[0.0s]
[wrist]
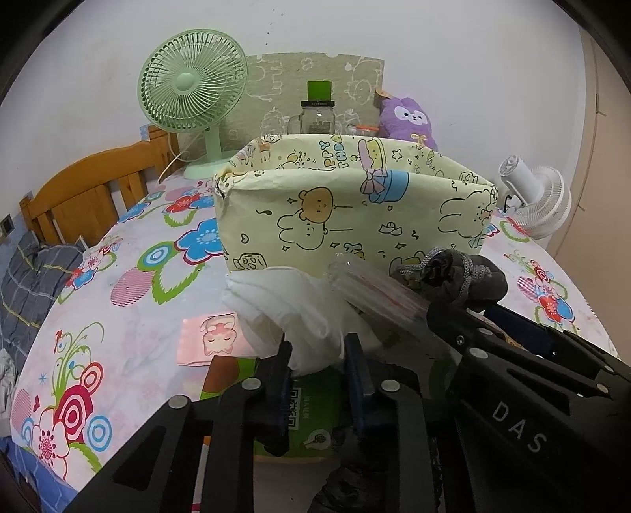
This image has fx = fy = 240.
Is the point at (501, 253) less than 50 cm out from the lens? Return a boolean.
True
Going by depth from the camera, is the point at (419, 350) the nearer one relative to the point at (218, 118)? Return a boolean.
True
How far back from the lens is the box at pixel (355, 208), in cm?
13.6
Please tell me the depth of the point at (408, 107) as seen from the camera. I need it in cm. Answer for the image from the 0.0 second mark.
47.1
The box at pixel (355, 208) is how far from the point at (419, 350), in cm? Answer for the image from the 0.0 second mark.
10.2
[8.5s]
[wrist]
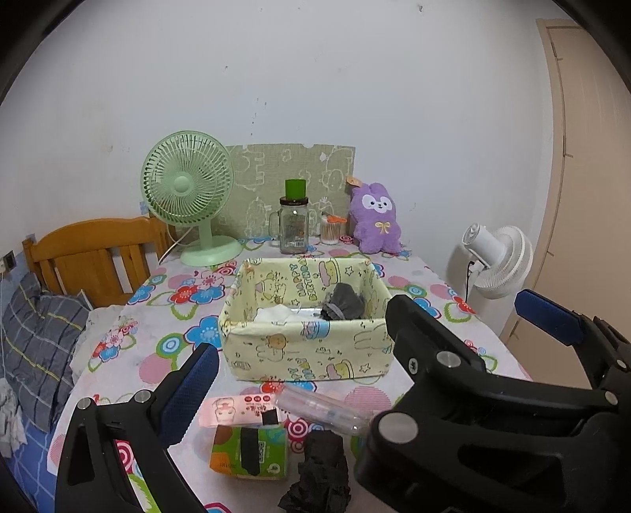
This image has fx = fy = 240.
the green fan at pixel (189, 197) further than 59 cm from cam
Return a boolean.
False
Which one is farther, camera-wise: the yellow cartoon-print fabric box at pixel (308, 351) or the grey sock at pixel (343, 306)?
grey sock
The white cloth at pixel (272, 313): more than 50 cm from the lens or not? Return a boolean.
False
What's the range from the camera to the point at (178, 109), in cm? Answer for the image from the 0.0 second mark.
29.8
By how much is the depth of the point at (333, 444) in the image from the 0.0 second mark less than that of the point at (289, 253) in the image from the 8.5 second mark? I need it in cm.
52.9
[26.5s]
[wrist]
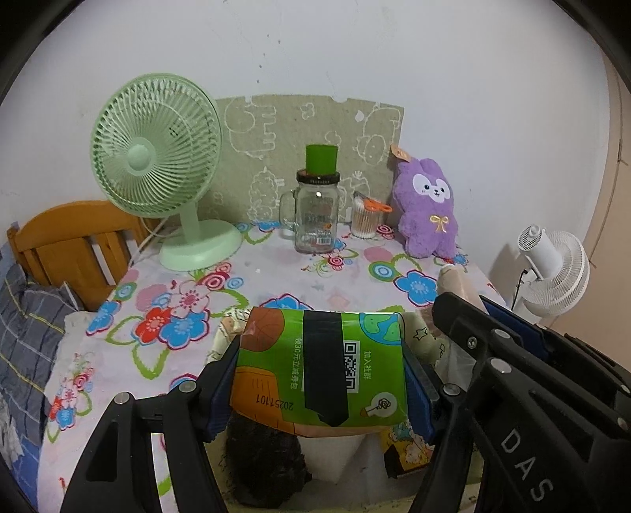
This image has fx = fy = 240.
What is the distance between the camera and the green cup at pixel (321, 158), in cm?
34.4
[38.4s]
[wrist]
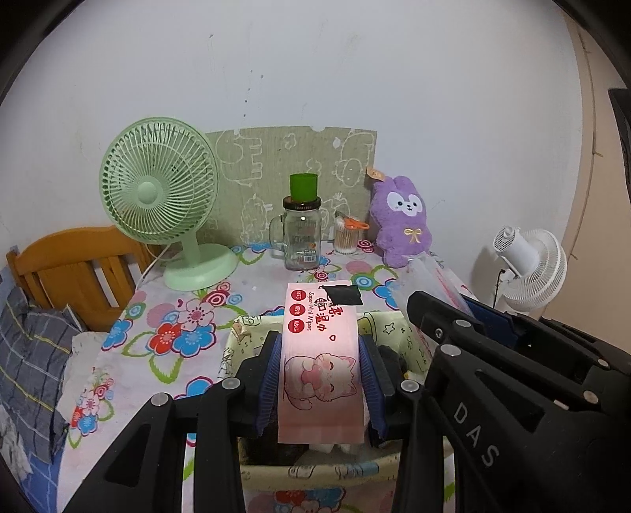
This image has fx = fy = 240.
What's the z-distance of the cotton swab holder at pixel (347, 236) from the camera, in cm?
53.0
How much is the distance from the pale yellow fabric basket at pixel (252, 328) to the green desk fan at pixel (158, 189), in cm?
24.3
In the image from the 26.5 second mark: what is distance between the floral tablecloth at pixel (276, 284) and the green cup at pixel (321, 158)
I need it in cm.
20.4
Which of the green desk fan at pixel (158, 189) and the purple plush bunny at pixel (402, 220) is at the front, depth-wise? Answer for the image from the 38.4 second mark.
green desk fan
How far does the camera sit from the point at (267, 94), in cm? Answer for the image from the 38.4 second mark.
40.6
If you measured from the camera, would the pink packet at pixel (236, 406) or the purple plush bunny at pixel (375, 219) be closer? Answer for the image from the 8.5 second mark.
pink packet
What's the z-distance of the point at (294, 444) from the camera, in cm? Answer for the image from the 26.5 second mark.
13.8
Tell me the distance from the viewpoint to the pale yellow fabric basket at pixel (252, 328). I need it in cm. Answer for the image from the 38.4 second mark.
23.3
